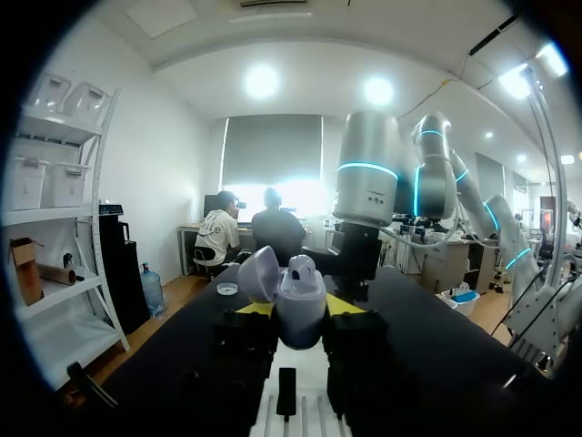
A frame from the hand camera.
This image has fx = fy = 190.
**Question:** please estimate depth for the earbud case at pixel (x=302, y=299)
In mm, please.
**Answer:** 93

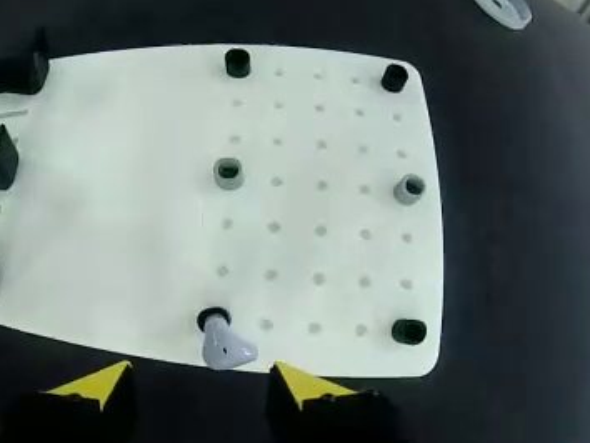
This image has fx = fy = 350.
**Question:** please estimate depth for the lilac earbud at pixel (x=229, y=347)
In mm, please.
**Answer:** 103

